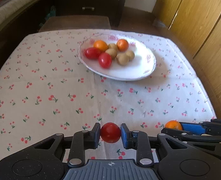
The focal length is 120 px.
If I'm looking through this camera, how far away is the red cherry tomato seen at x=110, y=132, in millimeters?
About 131 millimeters from the camera.
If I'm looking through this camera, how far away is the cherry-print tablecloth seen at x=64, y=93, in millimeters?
About 215 millimeters from the camera.
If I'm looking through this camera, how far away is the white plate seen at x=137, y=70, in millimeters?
About 274 millimeters from the camera.
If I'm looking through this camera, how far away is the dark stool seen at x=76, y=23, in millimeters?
About 405 millimeters from the camera.
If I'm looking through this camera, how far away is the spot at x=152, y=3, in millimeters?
About 1068 millimeters from the camera.
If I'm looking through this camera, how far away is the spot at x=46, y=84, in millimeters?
About 218 millimeters from the camera.
